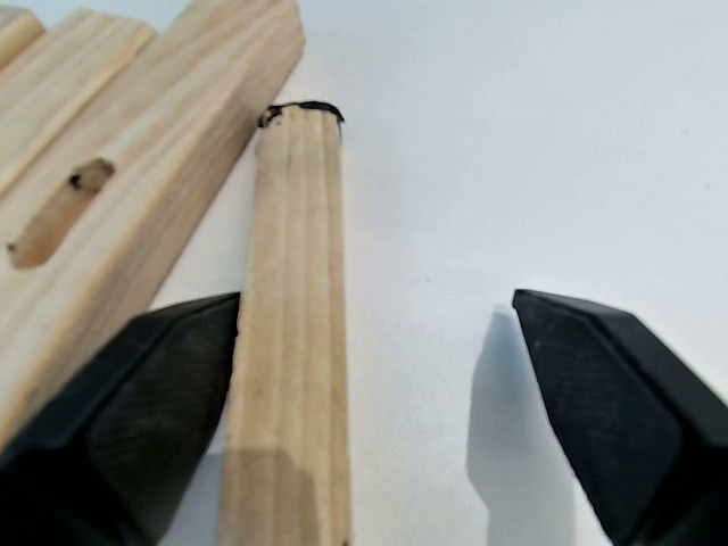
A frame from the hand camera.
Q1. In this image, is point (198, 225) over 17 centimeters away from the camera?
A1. no

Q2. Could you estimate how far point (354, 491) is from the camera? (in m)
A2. It's about 0.085 meters away.

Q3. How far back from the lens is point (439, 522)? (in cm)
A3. 8.1 centimeters or so.

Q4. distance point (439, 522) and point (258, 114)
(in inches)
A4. I get 5.6 inches.

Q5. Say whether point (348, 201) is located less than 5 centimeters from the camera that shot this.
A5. no

